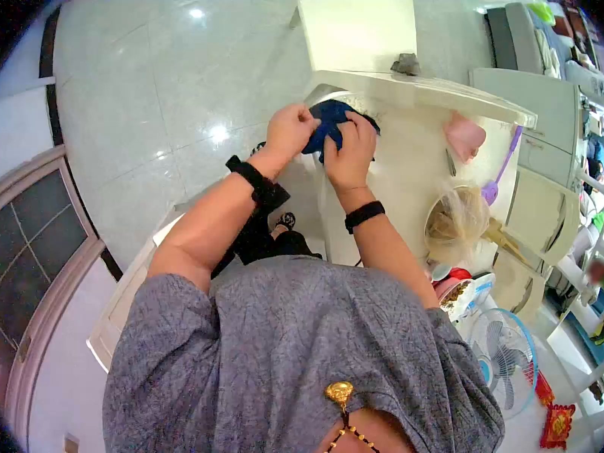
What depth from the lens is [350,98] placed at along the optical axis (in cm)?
38.4

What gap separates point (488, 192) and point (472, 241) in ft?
0.64

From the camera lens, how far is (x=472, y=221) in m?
0.43

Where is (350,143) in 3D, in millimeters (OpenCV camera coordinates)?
(80, -140, 367)

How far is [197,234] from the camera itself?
274 mm

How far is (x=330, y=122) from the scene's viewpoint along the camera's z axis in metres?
0.38

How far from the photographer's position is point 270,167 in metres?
0.33

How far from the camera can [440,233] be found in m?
0.47

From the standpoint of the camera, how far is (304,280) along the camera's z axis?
0.818 feet

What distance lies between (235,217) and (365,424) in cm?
28.4

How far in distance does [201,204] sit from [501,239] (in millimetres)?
741

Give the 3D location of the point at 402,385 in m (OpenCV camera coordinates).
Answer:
(0.087, 0.138, 0.153)

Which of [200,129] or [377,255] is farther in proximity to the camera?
[200,129]

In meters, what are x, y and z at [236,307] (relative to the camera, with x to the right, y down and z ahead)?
(-0.066, 0.080, 0.217)

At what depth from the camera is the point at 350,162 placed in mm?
374

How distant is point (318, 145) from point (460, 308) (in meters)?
0.75

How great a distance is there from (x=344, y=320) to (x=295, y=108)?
0.33 meters

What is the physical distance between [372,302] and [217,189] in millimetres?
243

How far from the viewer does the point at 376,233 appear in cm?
35.5
